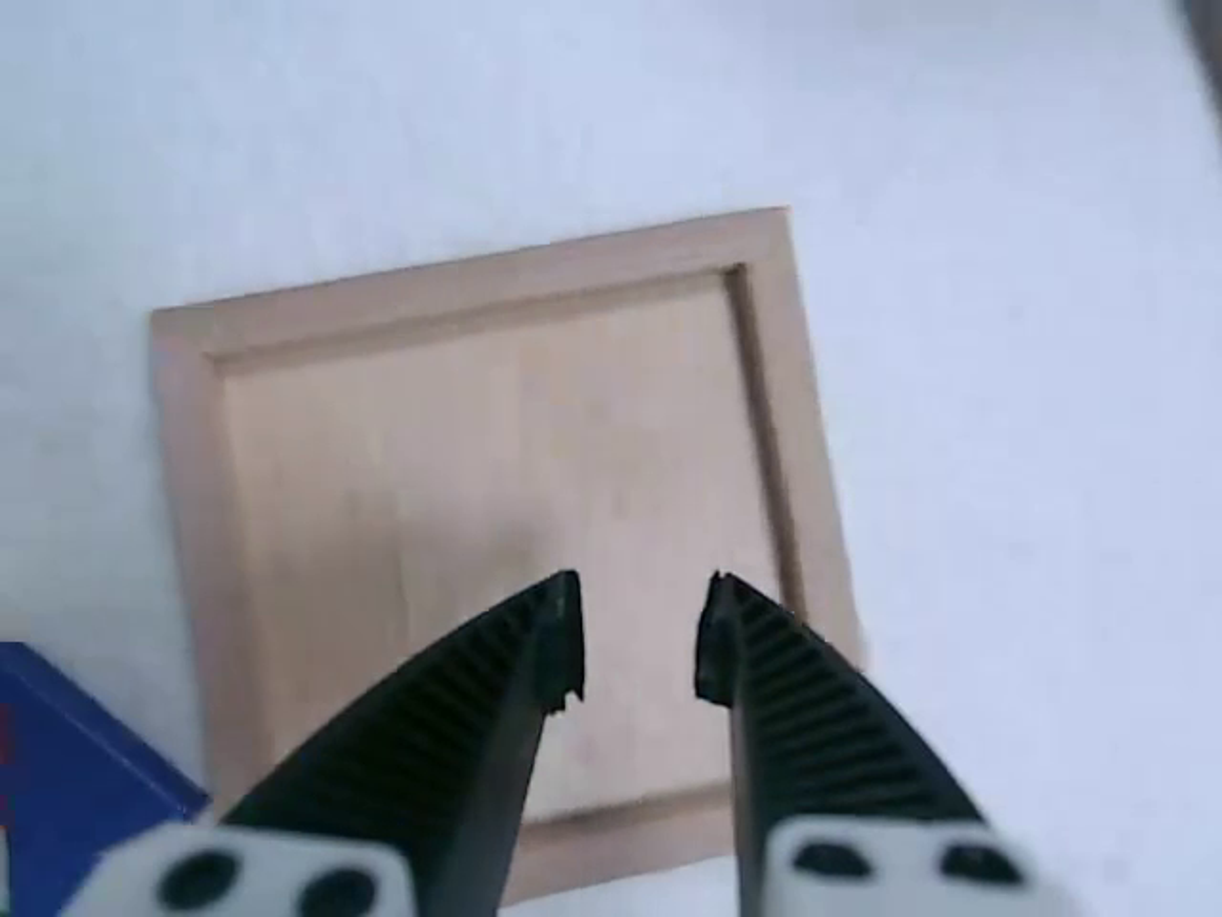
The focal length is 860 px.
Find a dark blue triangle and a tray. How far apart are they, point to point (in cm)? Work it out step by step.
Dark blue triangle: at (75, 763), depth ≈ 17.7 cm
Tray: at (480, 293), depth ≈ 18.7 cm
Gap in the image plane ≈ 12.7 cm
Depth gap = 18.7 - 17.7 = 1.0 cm
Straight-line distance = sqrt(gap in the image plane^2 + depth gap^2) = sqrt(12.7^2 + 1.0^2) = 12.7 cm
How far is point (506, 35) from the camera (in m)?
0.193
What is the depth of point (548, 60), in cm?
19.4
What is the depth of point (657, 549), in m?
0.192
